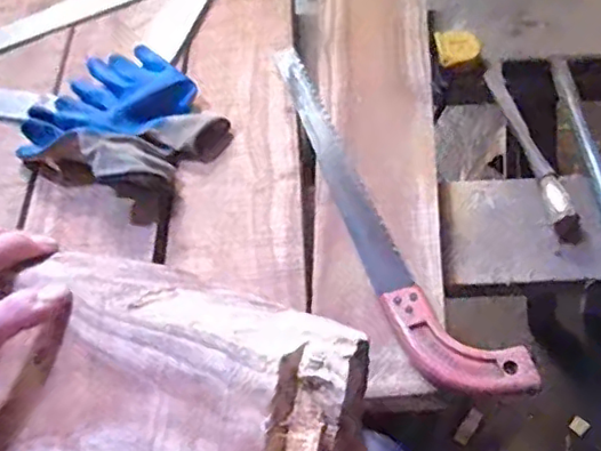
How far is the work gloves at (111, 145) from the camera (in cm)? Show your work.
Endpoints: (173, 65), (61, 184)
Physical span ≈ 17.0 cm
Span in pixels = √((173 - 61)² + (184 - 65)²) = 163 px
Focal length ≈ 660 px
Distance = focal length · physical span / span in pixels = 660 · 17.0 / 163 = 68.8 cm
